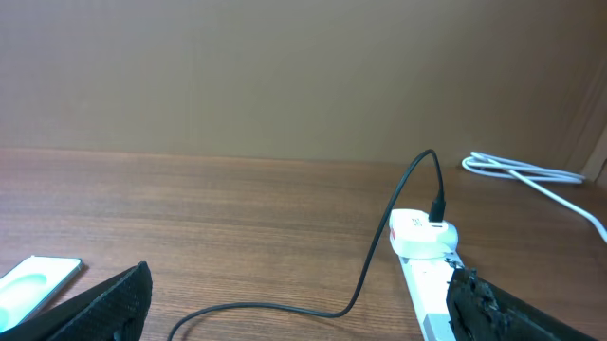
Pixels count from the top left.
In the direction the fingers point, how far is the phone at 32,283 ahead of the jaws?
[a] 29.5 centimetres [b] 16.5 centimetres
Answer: [b]
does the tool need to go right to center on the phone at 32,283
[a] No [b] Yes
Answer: [a]
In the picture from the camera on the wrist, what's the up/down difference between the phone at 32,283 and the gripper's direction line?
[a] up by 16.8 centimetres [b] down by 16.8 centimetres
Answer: [b]
